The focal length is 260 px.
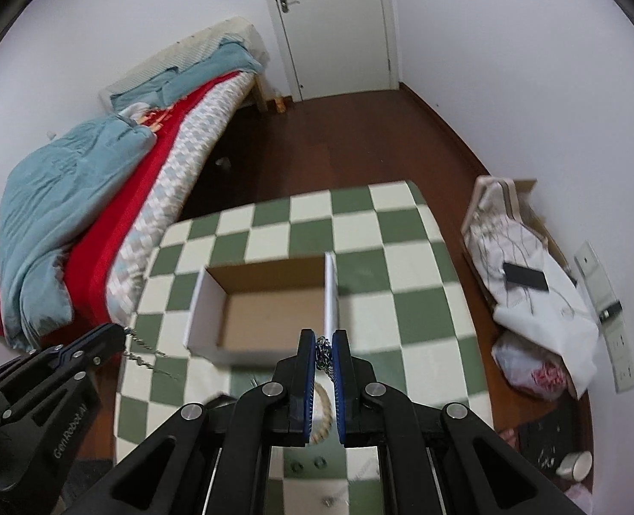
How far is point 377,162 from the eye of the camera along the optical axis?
49.25 inches

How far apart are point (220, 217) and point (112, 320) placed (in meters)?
0.330

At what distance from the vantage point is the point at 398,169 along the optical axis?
119.7 cm

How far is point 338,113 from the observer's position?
1702 millimetres

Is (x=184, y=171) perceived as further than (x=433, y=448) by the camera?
Yes

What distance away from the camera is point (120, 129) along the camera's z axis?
698mm

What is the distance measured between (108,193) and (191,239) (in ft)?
1.366

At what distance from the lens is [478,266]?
0.638 metres

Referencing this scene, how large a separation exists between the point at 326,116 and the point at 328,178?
2.582ft

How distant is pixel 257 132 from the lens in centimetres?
173.6

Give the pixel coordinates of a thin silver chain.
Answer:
[140, 361]

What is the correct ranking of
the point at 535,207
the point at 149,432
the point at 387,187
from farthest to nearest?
the point at 535,207, the point at 387,187, the point at 149,432

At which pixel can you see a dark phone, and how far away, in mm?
(525, 277), 535 mm

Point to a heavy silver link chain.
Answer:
(323,357)

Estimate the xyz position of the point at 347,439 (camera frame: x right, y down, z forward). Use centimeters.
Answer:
(0.9, 5.2, 6.3)

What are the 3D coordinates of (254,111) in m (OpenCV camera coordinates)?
(-0.551, -1.291, 2.027)

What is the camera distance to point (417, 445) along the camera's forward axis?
4.9cm

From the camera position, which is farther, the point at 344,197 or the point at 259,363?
the point at 344,197

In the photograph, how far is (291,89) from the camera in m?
1.894

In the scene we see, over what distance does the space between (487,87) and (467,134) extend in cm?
34.0
